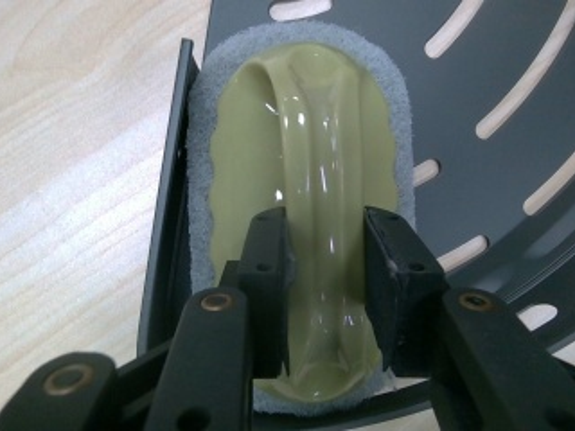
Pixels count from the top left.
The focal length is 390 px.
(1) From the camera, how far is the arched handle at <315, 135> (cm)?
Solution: Depth: 9.5 centimeters.
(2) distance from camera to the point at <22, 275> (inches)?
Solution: Roughly 6.1 inches from the viewpoint.
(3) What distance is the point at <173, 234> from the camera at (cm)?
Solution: 14.8 centimeters.
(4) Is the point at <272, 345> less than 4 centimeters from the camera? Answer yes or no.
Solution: No.
